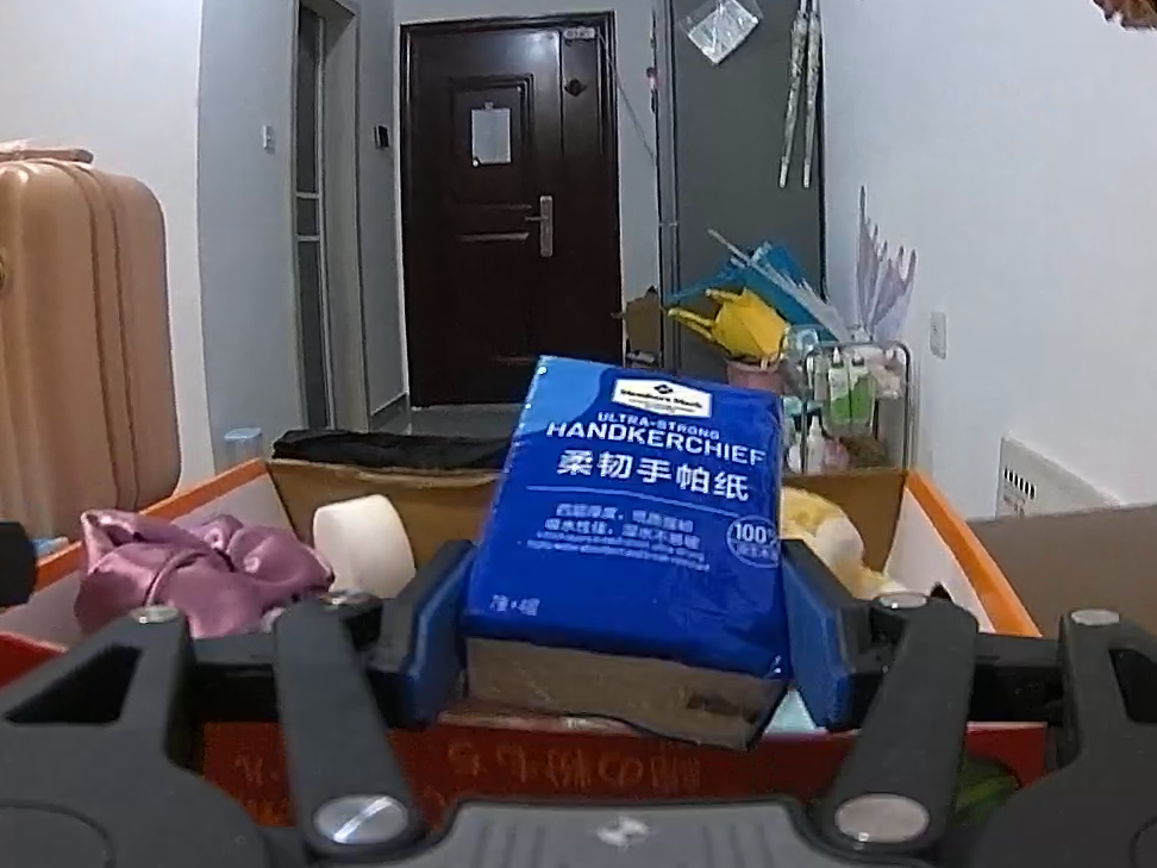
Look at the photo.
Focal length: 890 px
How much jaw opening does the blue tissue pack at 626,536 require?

4.6 centimeters

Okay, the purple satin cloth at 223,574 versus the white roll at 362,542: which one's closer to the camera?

the purple satin cloth

